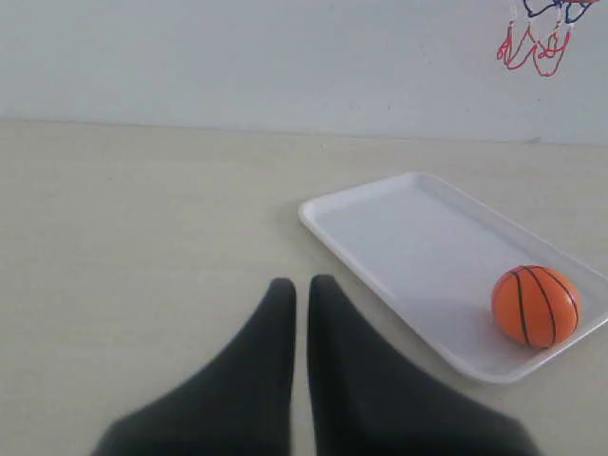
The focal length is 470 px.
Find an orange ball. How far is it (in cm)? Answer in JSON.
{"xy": [536, 305], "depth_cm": 33.9}
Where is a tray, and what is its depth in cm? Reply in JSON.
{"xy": [408, 242], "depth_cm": 47.8}
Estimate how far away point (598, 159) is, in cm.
67.8
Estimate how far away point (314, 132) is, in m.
0.701
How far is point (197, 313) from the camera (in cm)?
38.2
